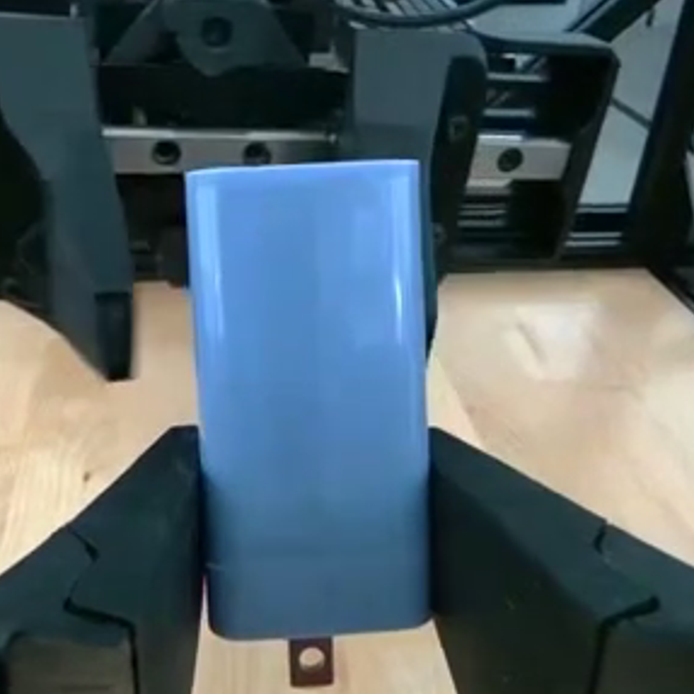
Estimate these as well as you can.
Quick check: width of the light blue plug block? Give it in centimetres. approx. 2.5 centimetres
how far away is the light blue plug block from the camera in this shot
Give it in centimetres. approx. 8.6 centimetres
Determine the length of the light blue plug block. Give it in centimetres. approx. 5.3 centimetres
